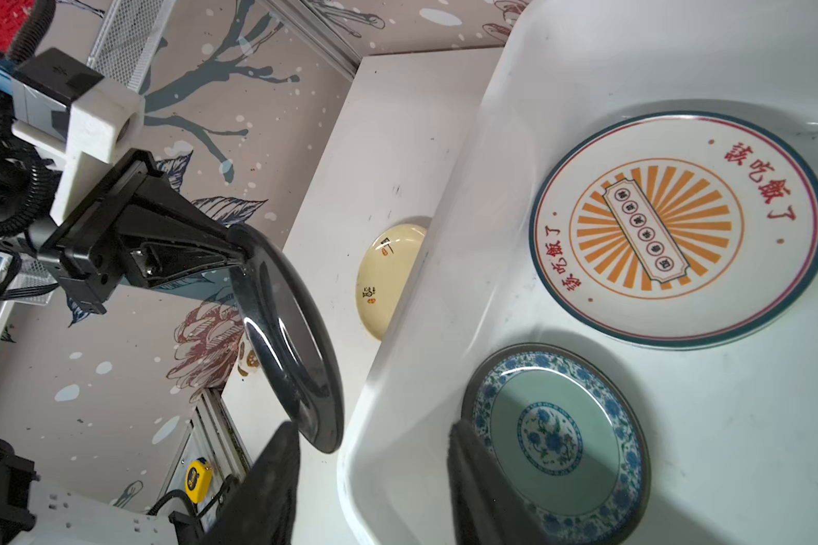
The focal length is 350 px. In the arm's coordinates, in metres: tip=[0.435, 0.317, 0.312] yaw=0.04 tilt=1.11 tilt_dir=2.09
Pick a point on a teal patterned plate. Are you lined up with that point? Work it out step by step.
Teal patterned plate: pixel (555, 433)
Spot straight below the gripper: (605, 423)
Offset right in the picture ~ -0.041 m
Offset up in the picture ~ -0.007 m
Picture right, in the arm's axes = (cos(yaw), sin(yaw)) = (cos(0.04), sin(0.04)) = (0.999, 0.040)
Picture up, in the arm's axes = (-sin(yaw), cos(yaw)) = (-0.040, 0.999)
Move = offset right * picture right + offset up * picture up = -0.041 * (0.999, 0.040) + (-0.007) * (-0.040, 0.999) = (-0.041, -0.009) m
Goal = tip + move = (0.435, 0.317) + (-0.041, -0.009) = (0.394, 0.308) m
Length of the move = sqrt((-0.041)**2 + (-0.009)**2) = 0.042 m
Lined up (within 0.02 m)? 0.042 >= 0.02, so no
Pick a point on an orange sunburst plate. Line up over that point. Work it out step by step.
Orange sunburst plate: pixel (674, 229)
Spot straight below the gripper: (605, 423)
Offset right in the picture ~ 0.085 m
Offset up in the picture ~ 0.130 m
Picture right, in the arm's axes = (cos(yaw), sin(yaw)) = (cos(0.04), sin(0.04)) = (0.999, 0.040)
Picture up, in the arm's axes = (-sin(yaw), cos(yaw)) = (-0.040, 0.999)
Move = offset right * picture right + offset up * picture up = 0.085 * (0.999, 0.040) + 0.130 * (-0.040, 0.999) = (0.080, 0.133) m
Goal = tip + move = (0.435, 0.317) + (0.080, 0.133) = (0.515, 0.450) m
Length of the move = sqrt(0.080**2 + 0.133**2) = 0.155 m
Lined up to begin with (within 0.02 m)? 0.155 >= 0.02, so no
